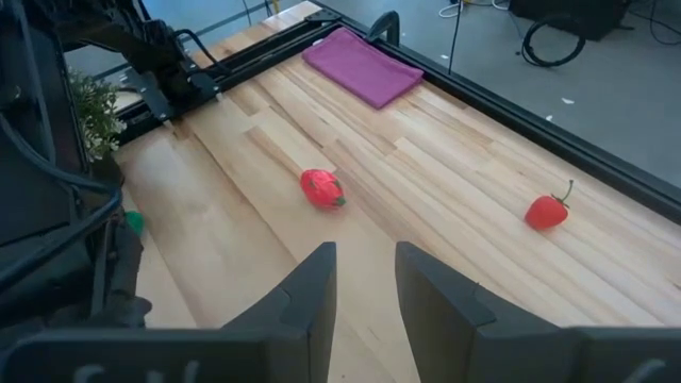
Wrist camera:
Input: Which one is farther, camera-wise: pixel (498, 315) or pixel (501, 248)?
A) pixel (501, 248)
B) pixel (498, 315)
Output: A) pixel (501, 248)
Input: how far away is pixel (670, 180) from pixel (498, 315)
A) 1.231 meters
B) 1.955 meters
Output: B) 1.955 meters
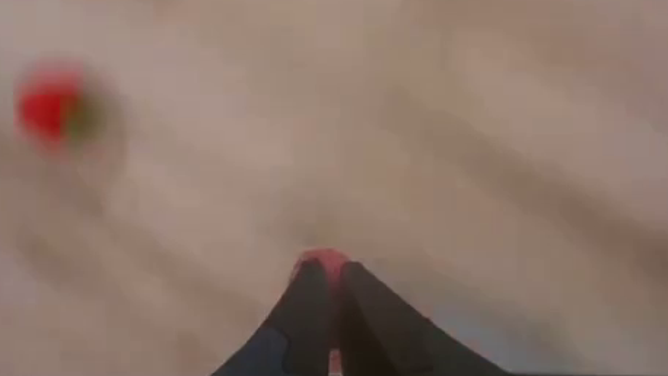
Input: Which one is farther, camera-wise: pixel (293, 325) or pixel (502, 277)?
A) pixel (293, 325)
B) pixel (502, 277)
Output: B) pixel (502, 277)
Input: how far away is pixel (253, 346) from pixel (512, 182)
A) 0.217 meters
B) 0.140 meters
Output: A) 0.217 meters
